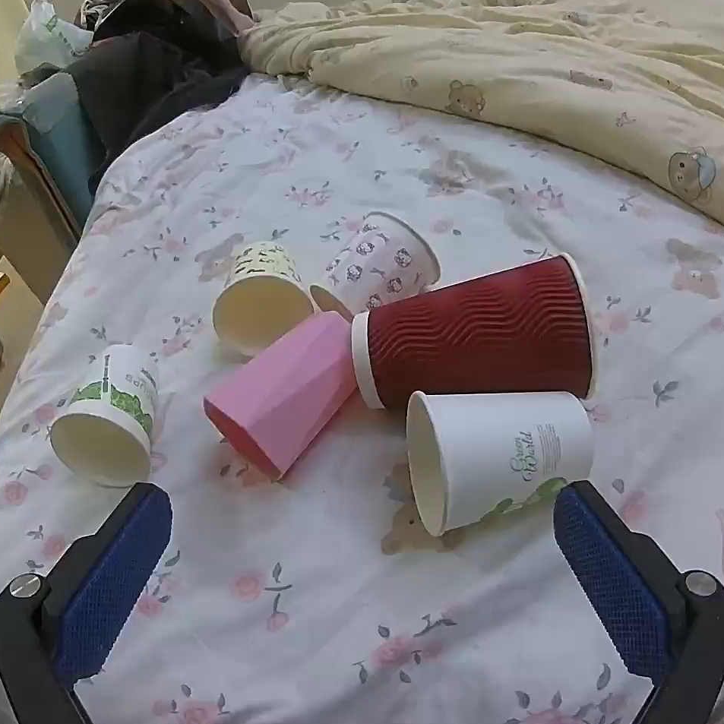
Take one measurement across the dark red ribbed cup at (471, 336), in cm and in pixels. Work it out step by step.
Actual size ≈ 12.8 cm
Opposite edges: (351, 349), (588, 324)
Size in the image = sqrt((588 - 351)^2 + (349 - 324)^2) = 238 px
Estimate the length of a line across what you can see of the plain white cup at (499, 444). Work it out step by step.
Actual size ≈ 5.6 cm
Opposite edges: (499, 393), (499, 513)
Size in the image = 513 - 393 = 120 px
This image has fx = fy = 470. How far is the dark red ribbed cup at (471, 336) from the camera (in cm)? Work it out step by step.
Distance from the camera = focal length * actual size / size in the image = 470 * 12.8 / 238 = 25.3 cm
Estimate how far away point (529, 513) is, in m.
0.220
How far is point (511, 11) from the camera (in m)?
0.661
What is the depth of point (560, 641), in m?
0.170
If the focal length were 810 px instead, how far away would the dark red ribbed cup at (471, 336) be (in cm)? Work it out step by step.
Distance from the camera = focal length * actual size / size in the image = 810 * 12.8 / 238 = 43.6 cm
